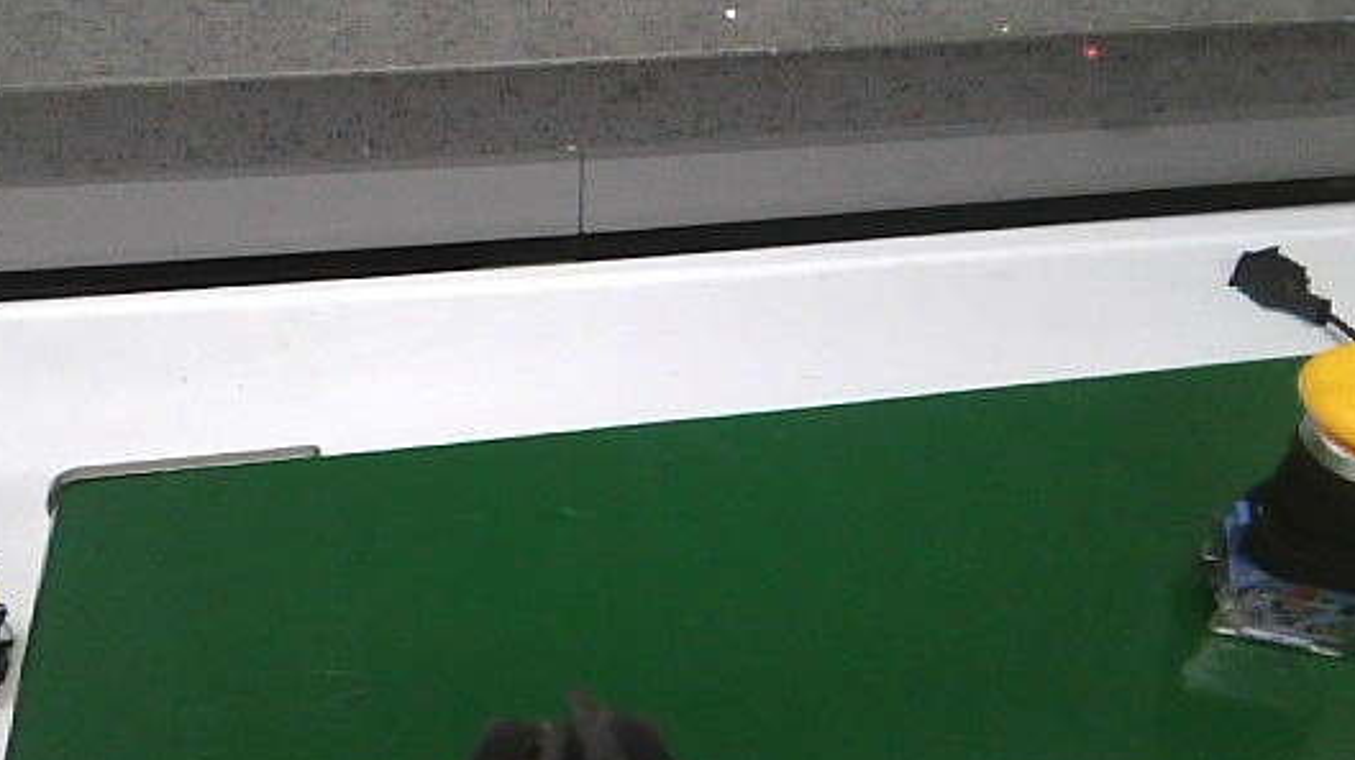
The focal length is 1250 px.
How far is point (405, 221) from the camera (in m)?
0.546
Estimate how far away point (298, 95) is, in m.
0.488
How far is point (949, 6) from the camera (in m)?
0.520
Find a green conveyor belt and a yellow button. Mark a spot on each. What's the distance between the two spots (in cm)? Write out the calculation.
Green conveyor belt: pixel (900, 620), depth: about 33.3 cm
Yellow button: pixel (1338, 377), depth: about 30.3 cm
Difference in the image plane: about 11.4 cm
Depth difference = 33.3 - 30.3 = 3.0 cm
Straight-line distance = sqrt(difference in the image plane^2 + depth difference^2) = sqrt(11.4^2 + 3.0^2) = 11.8 cm
